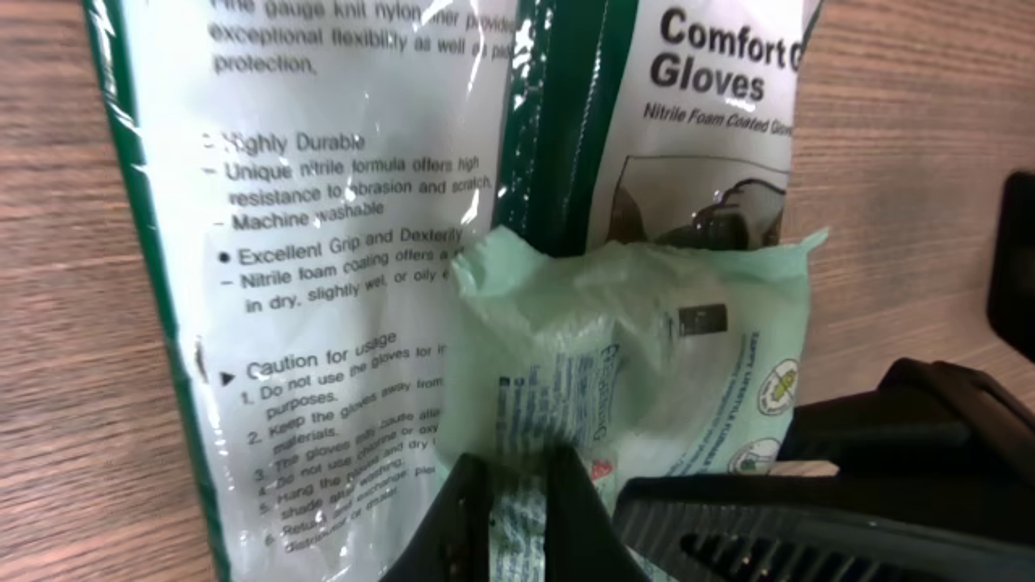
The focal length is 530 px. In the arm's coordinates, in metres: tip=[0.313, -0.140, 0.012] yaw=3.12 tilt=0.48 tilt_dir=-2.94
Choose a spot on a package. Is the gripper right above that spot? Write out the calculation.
Package: at (652, 118)
Spot straight below the gripper: (513, 478)
Gap right in the image: about 0.037 m
Gap up in the image: about 0.062 m
Image right, in the arm's axes = (cos(yaw), sin(yaw)) = (cos(3.12), sin(3.12)) = (-1.000, 0.022)
Image up, in the arm's axes = (-sin(yaw), cos(yaw)) = (-0.022, -1.000)
Move = gap right * image right + gap up * image up = 0.037 * (-1.000, 0.022) + 0.062 * (-0.022, -1.000) = (-0.038, -0.061) m
New position = tip + move = (0.313, -0.140) + (-0.038, -0.061) = (0.275, -0.201) m
Distance to move = sqrt((-0.038)^2 + (-0.061)^2) = 0.072 m
Lined up (within 0.02 m)? 0.072 >= 0.02, so no
